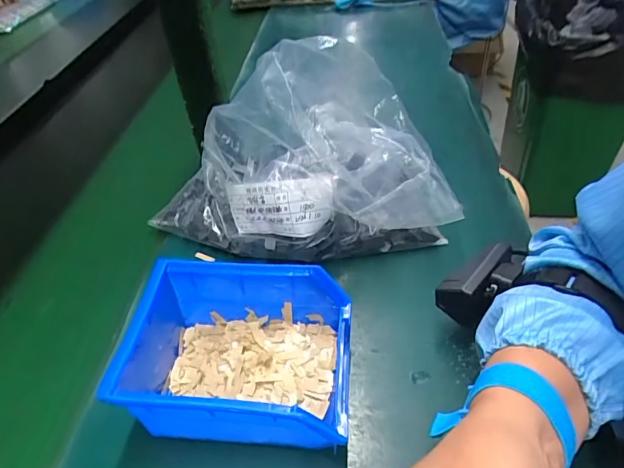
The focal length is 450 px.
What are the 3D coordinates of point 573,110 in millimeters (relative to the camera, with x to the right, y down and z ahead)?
(645, -306, 1104)

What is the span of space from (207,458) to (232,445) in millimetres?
17

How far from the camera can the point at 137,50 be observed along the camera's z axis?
0.93 meters

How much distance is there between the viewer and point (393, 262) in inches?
16.29

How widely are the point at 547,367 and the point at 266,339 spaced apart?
186 mm

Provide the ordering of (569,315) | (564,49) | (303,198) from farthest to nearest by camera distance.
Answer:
(564,49) > (303,198) > (569,315)

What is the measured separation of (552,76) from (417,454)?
104.4 centimetres

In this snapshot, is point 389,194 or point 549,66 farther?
point 549,66

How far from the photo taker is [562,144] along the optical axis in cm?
119.2

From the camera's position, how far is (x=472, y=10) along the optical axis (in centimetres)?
137.2

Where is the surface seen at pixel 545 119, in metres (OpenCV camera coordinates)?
(0.586, -0.288, 1.120)

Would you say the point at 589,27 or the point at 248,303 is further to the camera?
the point at 589,27

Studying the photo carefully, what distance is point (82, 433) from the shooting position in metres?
0.30

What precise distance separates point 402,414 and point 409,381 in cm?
2.6

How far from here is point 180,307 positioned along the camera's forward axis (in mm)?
354

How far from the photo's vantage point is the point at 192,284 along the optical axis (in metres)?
0.33

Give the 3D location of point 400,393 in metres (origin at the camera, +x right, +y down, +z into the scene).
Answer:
(0.063, 0.113, 0.317)

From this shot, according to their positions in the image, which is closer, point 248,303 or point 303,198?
point 248,303

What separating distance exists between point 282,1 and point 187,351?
0.90 m

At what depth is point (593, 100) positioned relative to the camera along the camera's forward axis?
3.587 ft

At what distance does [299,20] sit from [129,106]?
463mm

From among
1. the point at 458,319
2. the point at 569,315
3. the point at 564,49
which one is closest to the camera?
the point at 569,315

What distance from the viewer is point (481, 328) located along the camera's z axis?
28.9 cm
